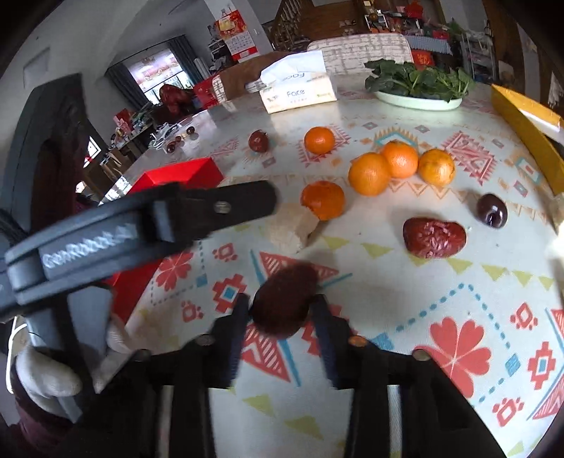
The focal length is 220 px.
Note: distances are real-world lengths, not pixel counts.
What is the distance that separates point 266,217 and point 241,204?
102 mm

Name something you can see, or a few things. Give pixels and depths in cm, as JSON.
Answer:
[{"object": "dark red date", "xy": [284, 299], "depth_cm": 11.3}]

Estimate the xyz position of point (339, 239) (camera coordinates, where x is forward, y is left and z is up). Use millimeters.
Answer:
(156, -45, 3)

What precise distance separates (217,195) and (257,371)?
0.107 meters

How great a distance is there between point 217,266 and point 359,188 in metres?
0.136

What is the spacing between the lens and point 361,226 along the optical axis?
155 millimetres

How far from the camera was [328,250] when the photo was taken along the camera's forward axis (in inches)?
6.07

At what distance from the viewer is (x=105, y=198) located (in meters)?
0.633

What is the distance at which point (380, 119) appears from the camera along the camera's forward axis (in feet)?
0.788

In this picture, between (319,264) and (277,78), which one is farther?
(277,78)

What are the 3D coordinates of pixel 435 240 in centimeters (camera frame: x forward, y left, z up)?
(10.2, -9.1, 0.2)

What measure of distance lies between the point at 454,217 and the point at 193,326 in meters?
0.224

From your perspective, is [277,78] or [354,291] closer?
[354,291]

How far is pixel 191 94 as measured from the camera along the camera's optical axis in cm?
284.9

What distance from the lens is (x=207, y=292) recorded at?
0.564ft

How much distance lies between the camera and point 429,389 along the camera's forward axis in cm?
4.6

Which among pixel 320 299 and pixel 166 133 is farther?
pixel 166 133

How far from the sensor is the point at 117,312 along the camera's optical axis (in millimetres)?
177
